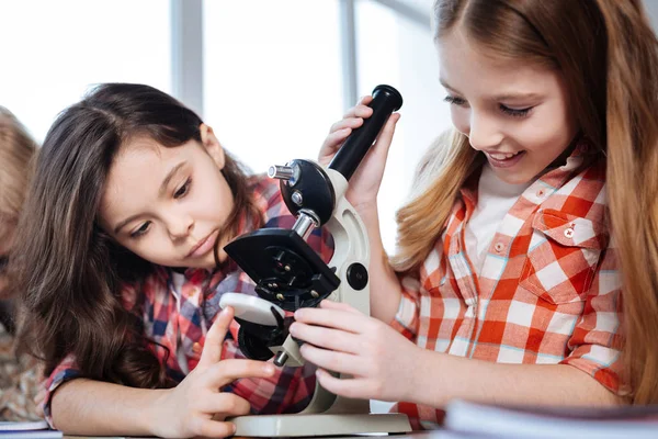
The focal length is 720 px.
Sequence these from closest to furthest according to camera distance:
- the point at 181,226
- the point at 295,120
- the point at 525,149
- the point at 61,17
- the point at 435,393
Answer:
the point at 435,393, the point at 525,149, the point at 181,226, the point at 61,17, the point at 295,120

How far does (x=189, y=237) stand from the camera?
48.6 inches

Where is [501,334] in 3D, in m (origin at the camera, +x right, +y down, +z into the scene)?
(0.26, 0.17, 1.07)

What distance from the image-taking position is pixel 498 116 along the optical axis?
976 mm

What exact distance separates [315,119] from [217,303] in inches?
77.0

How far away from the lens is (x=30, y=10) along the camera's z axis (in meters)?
2.08

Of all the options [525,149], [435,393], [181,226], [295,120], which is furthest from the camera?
[295,120]

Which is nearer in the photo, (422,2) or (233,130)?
(233,130)

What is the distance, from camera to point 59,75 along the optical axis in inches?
83.0

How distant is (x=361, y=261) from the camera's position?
3.10 feet

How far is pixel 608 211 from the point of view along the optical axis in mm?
1010

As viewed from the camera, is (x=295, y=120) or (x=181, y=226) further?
(x=295, y=120)

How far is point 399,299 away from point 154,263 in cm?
52

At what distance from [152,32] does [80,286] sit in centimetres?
125

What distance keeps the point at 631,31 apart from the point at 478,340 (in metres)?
0.49

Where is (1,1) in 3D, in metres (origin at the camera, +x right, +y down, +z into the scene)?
(-0.93, -0.62, 2.03)

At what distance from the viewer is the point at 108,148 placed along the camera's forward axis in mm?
1219

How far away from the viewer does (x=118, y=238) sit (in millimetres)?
1286

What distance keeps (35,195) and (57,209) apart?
8 centimetres

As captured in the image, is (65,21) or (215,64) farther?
(215,64)

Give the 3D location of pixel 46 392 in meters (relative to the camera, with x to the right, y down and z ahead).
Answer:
(-0.50, 0.30, 1.26)

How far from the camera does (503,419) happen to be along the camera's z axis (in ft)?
1.51

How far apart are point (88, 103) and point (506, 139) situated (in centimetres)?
76
